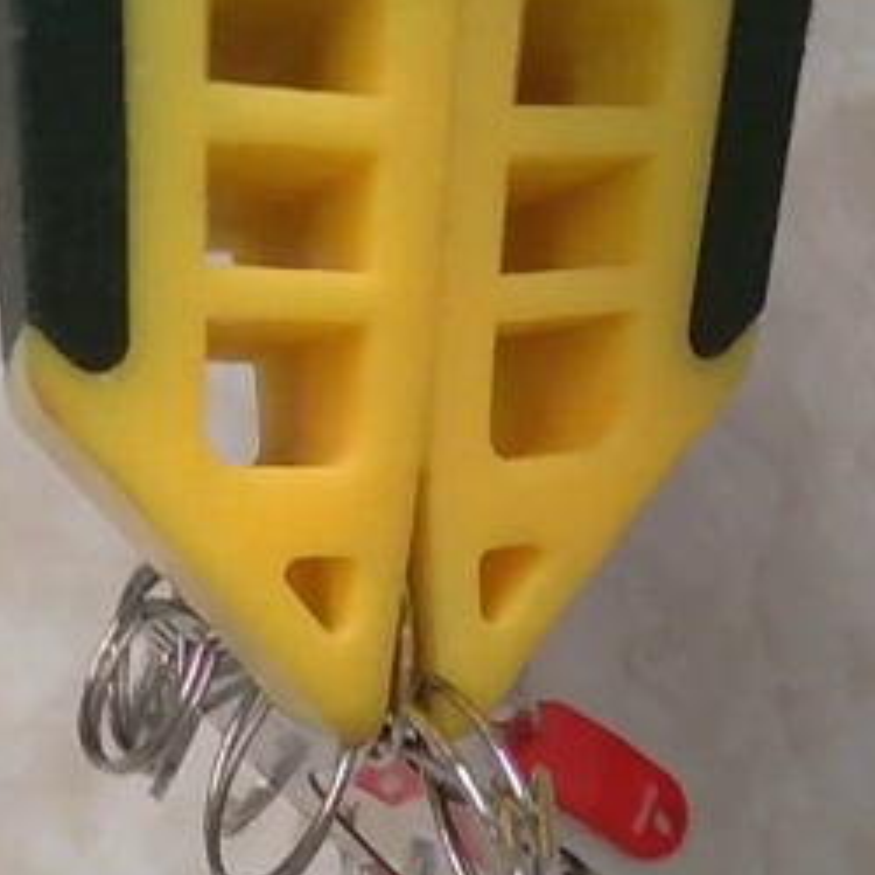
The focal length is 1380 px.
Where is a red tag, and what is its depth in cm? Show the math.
Position in the image: (610, 785)
Opposite edges: (520, 726), (683, 834)
Apparent size = √((683 − 520)² + (834 − 726)²) = 196 px
True size ≈ 4.6 cm
Distance from the camera = focal length × true size / apparent size = 1380 × 4.6 / 196 = 32.4 cm
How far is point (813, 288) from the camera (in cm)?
42.3
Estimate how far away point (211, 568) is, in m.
0.092
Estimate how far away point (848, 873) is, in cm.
33.3
